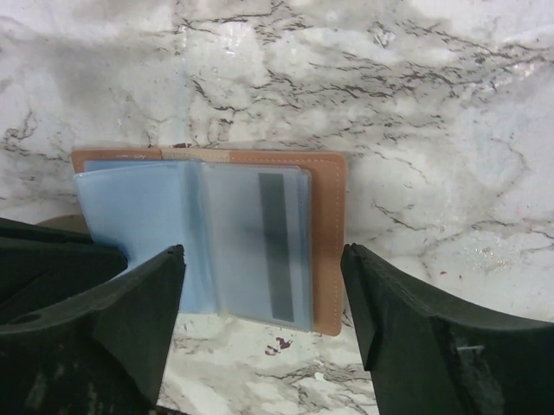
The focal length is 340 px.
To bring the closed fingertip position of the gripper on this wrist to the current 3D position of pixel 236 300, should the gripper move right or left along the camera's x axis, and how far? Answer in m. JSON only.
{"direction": "left", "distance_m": 0.020}

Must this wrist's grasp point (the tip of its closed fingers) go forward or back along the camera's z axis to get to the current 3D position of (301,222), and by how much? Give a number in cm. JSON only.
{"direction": "forward", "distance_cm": 2.1}

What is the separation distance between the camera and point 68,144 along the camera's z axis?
20.2cm

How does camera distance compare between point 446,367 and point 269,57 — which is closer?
point 446,367

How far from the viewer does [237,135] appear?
0.584 feet

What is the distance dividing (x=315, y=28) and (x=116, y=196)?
13.2 cm

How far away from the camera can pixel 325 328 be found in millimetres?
195

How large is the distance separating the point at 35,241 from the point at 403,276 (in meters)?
0.165

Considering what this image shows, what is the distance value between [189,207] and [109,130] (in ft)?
0.215

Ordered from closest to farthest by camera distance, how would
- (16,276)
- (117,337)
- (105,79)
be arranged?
(117,337), (16,276), (105,79)

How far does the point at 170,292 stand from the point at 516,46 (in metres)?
0.172

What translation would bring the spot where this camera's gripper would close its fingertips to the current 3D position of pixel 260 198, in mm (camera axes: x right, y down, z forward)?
(-4, -25, 24)

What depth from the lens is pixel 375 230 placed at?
180mm

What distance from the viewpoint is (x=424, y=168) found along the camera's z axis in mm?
164

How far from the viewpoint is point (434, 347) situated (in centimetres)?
6.7

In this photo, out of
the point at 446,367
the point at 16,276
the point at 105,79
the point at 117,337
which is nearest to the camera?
the point at 446,367

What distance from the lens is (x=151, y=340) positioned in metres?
0.110

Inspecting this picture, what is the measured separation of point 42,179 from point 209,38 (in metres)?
0.143

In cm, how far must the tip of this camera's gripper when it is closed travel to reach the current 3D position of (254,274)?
4.5

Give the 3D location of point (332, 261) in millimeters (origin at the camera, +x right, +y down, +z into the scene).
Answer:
(28, 27, 179)

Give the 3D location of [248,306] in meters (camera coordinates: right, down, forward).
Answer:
(-0.018, 0.057, 0.201)

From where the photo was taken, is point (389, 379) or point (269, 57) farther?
point (269, 57)

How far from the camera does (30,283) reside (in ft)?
0.513

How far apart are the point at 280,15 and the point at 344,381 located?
21.6 centimetres

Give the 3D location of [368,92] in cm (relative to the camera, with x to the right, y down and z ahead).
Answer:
(4.1, -5.5, 15.8)

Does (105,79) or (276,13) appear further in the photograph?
(105,79)

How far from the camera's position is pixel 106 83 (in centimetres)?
18.3
